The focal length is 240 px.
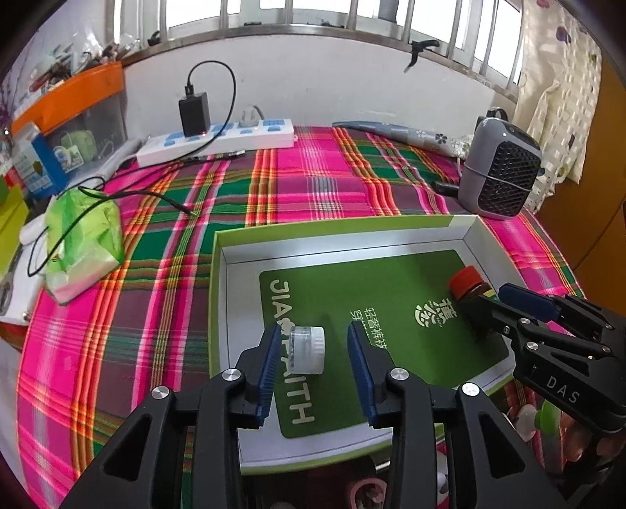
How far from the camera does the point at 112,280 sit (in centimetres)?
16.1

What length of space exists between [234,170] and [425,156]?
31.6 centimetres

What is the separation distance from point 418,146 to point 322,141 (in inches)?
7.17

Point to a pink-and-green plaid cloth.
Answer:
(313, 188)

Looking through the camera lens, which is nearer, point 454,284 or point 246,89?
point 454,284

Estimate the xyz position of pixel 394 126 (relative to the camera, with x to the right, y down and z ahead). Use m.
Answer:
(0.149, -0.255, 0.368)

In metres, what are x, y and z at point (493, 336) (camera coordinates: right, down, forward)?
(0.150, 0.058, 0.152)

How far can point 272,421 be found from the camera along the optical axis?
0.373 feet

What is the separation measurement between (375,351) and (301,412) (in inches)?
2.48

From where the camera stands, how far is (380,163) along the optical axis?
0.32 m

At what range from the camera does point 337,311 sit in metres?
0.16

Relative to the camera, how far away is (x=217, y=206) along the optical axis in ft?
0.73

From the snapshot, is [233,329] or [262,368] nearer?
[262,368]

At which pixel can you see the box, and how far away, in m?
[340,239], 0.184 m

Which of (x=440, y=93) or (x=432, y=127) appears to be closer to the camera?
(x=440, y=93)

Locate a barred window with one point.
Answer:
[313,15]

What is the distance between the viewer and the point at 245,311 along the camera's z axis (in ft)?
0.52

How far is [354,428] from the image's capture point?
0.11 meters

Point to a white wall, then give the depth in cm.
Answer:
(313, 90), 43.7 cm

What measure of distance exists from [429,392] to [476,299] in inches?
4.19

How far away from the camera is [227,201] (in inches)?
8.98
